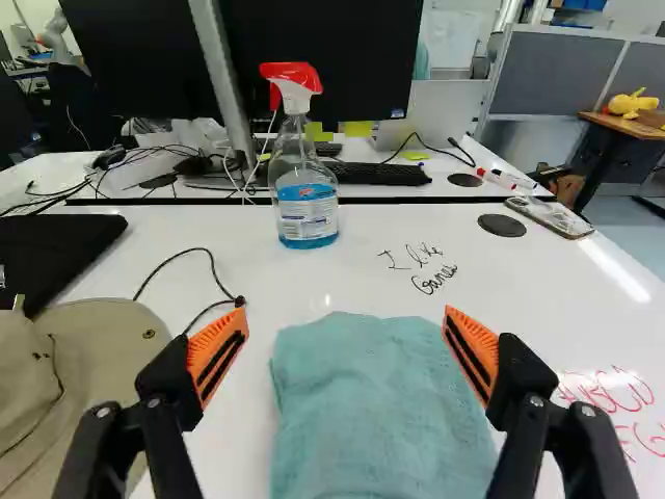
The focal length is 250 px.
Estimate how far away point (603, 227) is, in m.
1.899
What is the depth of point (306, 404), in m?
0.213
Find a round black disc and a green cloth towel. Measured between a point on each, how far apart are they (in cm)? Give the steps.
Round black disc: pixel (497, 224), depth ≈ 50.5 cm
Green cloth towel: pixel (381, 420), depth ≈ 20.3 cm
Gap across the image ≈ 35.0 cm
Depth gap = 50.5 − 20.3 = 30.2 cm
Straight-line distance = √(gap across the image² + depth gap²) = √(35.0² + 30.2²) = 46.2 cm
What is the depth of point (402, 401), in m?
0.218
